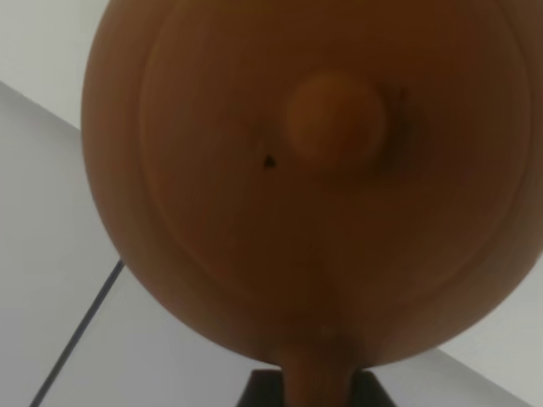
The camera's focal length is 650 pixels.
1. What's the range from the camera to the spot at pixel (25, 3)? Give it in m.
0.29m
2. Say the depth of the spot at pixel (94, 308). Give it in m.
0.37m
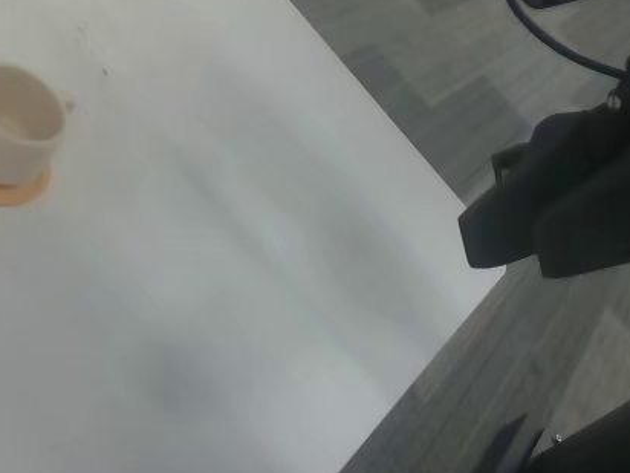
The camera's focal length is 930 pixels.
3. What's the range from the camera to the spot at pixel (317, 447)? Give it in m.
0.45m
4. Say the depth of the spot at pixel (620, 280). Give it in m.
2.28m
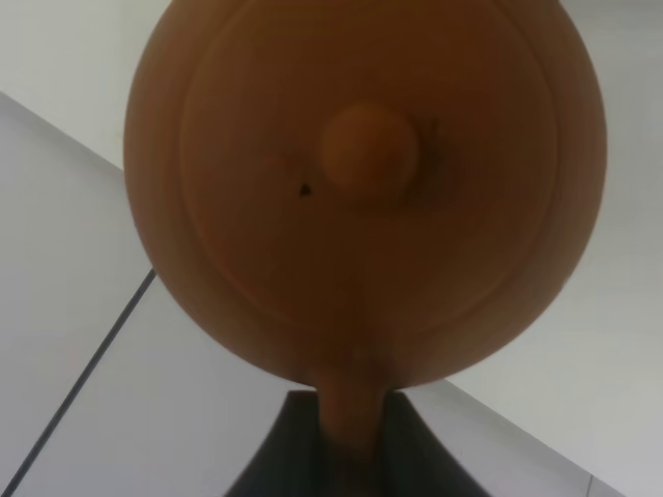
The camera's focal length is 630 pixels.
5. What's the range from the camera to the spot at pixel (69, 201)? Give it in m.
0.35m
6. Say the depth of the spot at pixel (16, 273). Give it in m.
0.34m
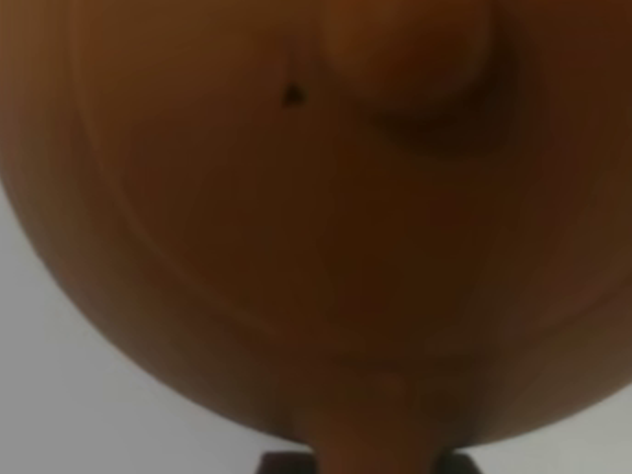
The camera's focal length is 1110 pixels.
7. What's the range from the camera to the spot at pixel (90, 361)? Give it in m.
0.40m
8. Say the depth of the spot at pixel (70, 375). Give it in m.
0.40m
